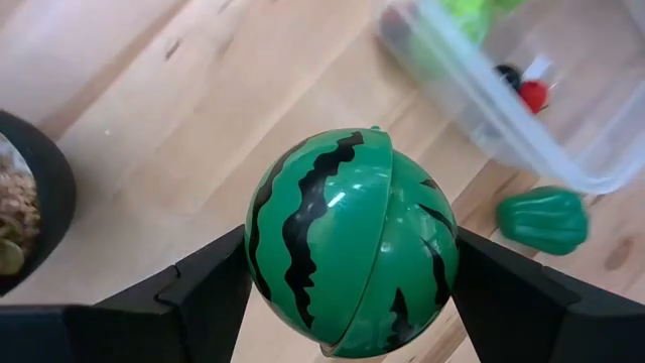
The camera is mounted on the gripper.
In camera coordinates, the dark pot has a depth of 143 millimeters.
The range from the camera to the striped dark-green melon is 74 millimeters.
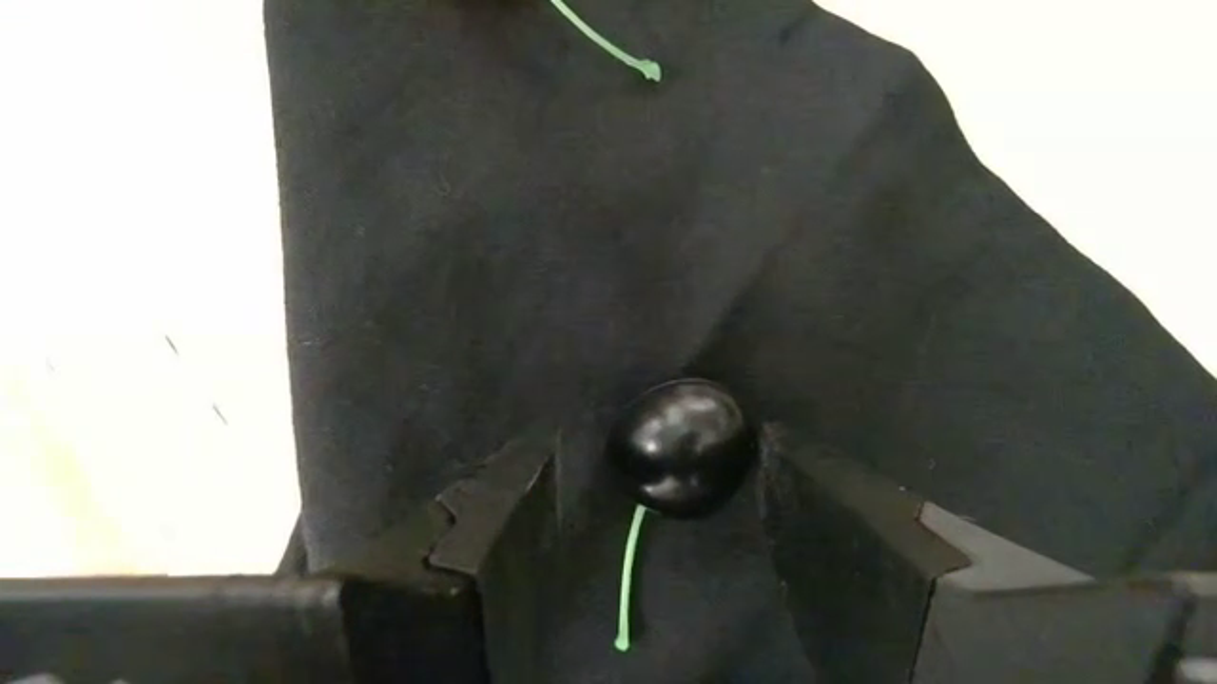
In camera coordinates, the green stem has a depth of 120 millimeters.
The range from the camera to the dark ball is 106 millimeters.
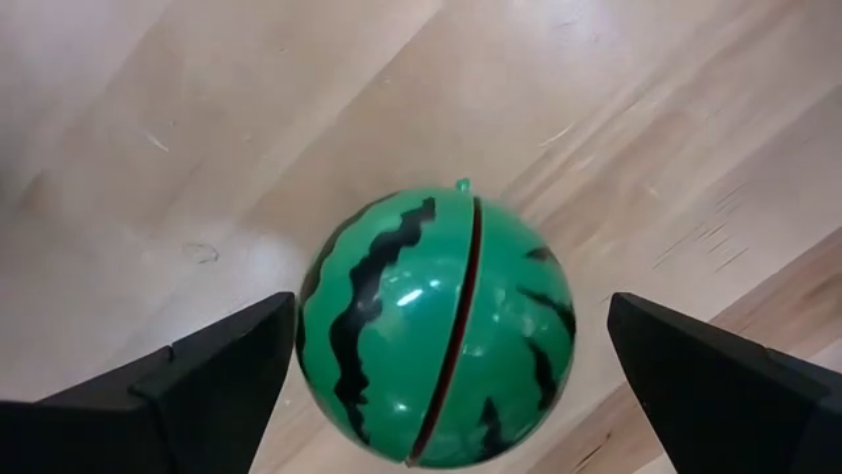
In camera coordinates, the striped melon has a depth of 84 millimeters.
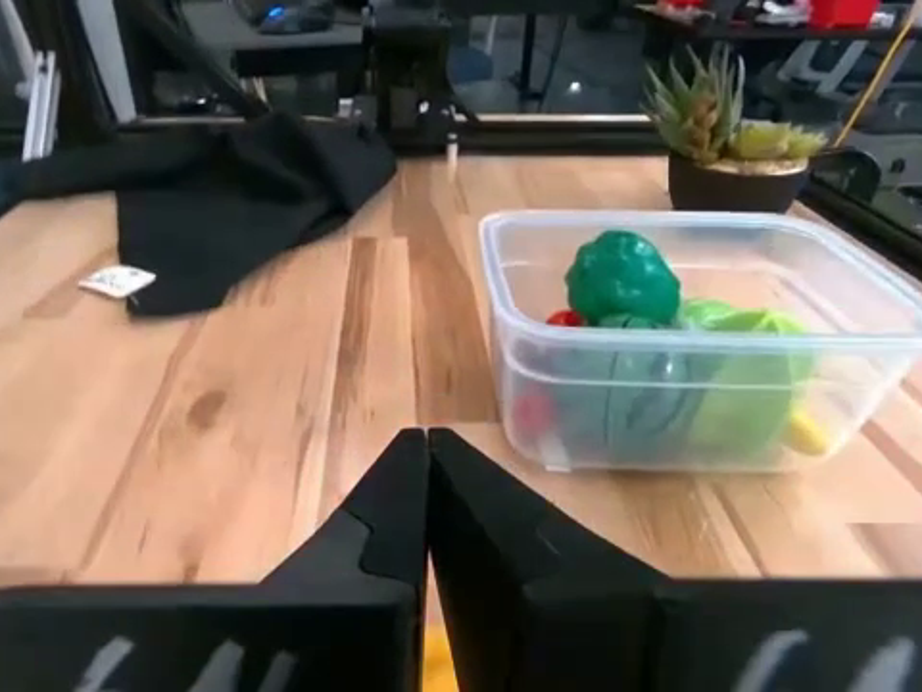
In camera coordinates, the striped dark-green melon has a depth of 242 millimeters.
